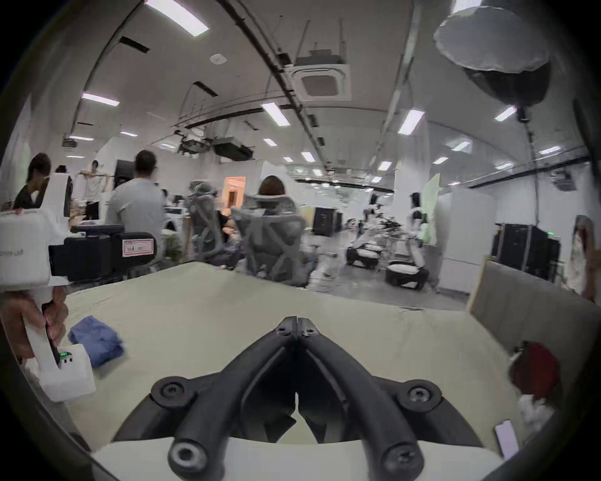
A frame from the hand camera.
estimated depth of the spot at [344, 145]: 23.0 ft
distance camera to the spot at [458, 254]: 7.0 ft
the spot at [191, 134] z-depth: 16.8 ft
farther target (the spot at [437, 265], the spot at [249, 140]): The spot at [249, 140]
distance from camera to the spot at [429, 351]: 1.6 ft
